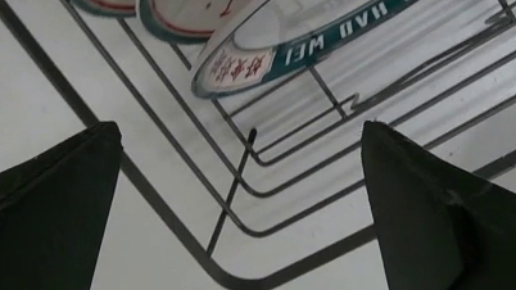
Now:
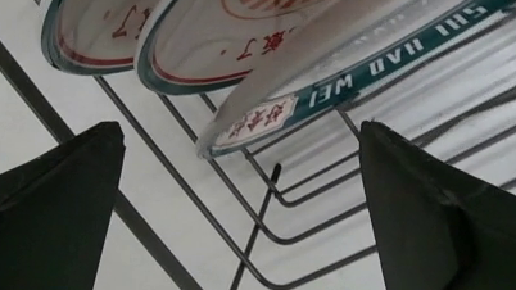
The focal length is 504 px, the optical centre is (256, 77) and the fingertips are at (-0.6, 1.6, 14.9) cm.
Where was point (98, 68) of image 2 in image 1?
[106, 11]
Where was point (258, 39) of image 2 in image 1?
out of view
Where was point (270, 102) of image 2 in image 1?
[251, 52]
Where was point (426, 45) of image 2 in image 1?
[390, 9]
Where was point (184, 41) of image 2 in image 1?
out of view
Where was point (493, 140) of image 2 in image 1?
[447, 93]
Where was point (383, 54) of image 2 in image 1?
[352, 16]
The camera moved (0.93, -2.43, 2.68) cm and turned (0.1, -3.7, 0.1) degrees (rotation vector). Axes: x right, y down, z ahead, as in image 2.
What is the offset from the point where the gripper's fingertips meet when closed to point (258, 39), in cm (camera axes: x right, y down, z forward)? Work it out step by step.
In image 1: out of view, so can't triangulate
Estimated depth ≈ 21.4 cm
Right of the camera = (x - centre x) * depth / focal length = (258 - 256) * 21.4 / 504 = 0.1 cm
Down from the camera = (y - centre y) * depth / focal length = (39 - 77) * 21.4 / 504 = -1.6 cm
Offset = (right, down, depth) - fingertips = (0.1, -1.6, 21.4) - (-0.6, 1.6, 14.9) = (0.7, -3.2, 6.5) cm
Between the fingers? no
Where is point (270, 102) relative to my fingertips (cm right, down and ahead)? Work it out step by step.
In image 1: (251, 52)
Lens distortion: small
Corrected for the turn = (251, 52) rotated by (-0.1, 3.7, -0.1) degrees = (284, 53)
Parallax in y = 53 - 102 = -49 px
Pixels from centre = 53 - 77 = -24 px
Depth = (focal length * move down - pixels from centre * move ahead) / parallax = (504 * (-2.43) - (-24) * 2.68) / (-49) = (-1224.72 - (-64.32)) / (-49) = -1160.4 / (-49) = 23.7 cm
Right of the camera = (x - centre x) * depth / focal length = (270 - 256) * 23.7 / 504 = 0.7 cm
Down from the camera = (y - centre y) * depth / focal length = (102 - 77) * 23.7 / 504 = 1.2 cm
Offset = (right, down, depth) - fingertips = (0.7, 1.2, 23.7) - (-0.6, 1.6, 14.9) = (1.3, -0.4, 8.8) cm
Between the fingers? no
